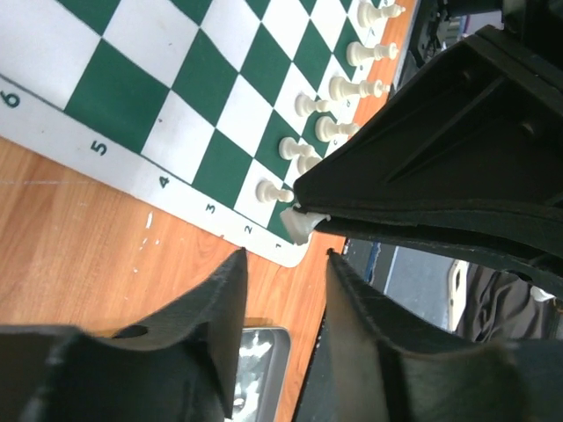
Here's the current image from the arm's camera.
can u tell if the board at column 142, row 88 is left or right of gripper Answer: Confirmed: left.
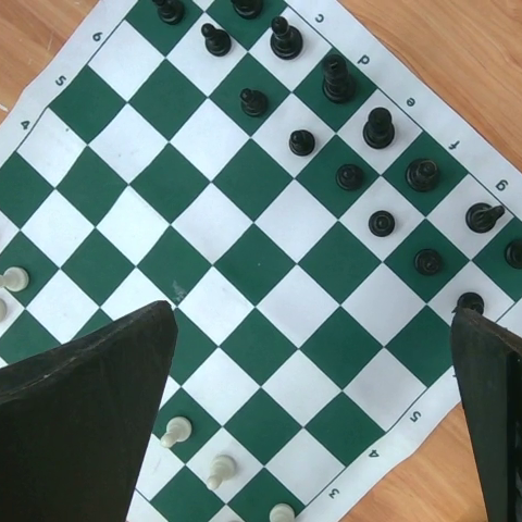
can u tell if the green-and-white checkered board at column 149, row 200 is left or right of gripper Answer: Confirmed: left.
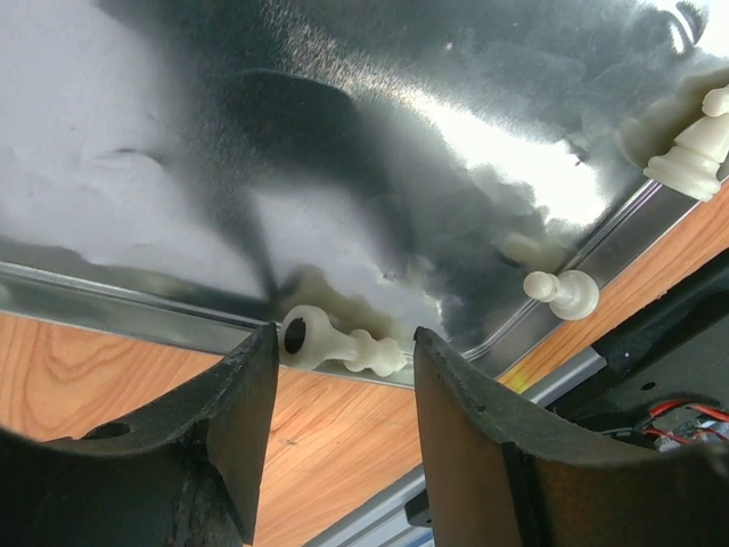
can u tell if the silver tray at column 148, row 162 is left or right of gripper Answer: Confirmed: left.
